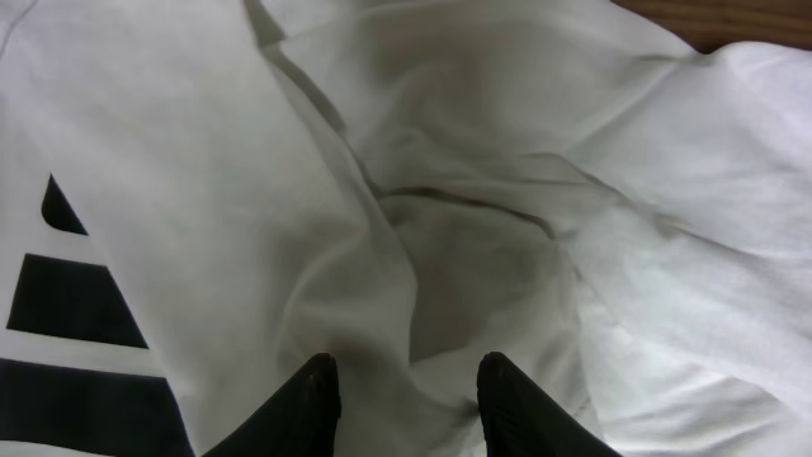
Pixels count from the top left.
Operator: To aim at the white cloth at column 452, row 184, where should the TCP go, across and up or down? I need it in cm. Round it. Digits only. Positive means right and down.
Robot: [+1, -3]
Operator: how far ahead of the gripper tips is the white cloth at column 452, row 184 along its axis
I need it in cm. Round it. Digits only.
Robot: 5
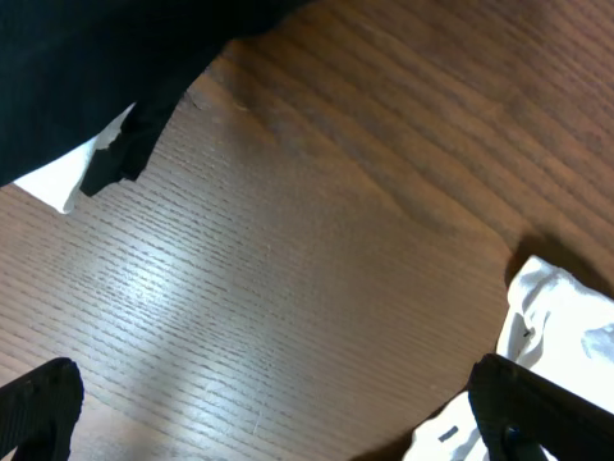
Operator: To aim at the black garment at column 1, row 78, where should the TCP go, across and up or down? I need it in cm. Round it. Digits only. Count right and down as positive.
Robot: [-7, -6]
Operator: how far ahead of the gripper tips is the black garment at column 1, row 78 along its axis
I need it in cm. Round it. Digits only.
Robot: 4
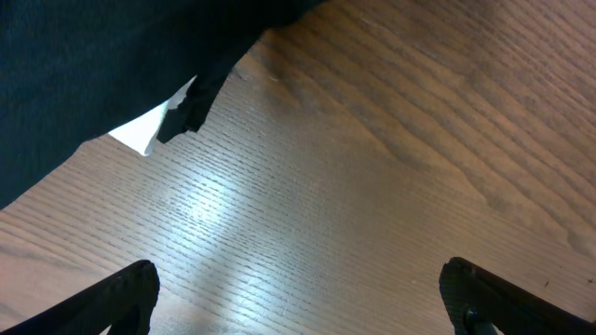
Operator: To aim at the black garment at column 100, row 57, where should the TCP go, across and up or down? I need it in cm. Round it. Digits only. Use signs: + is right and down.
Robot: [-7, -6]
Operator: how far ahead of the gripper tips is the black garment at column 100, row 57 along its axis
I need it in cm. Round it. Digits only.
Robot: 3
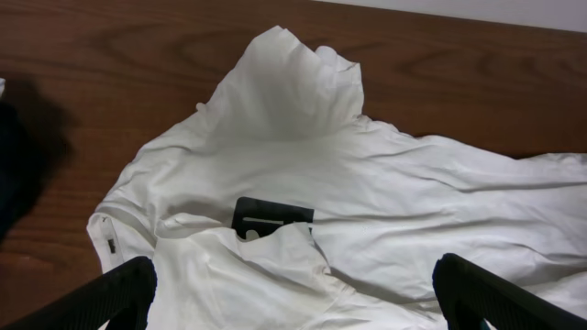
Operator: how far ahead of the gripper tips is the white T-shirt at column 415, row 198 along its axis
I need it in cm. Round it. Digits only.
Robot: 24
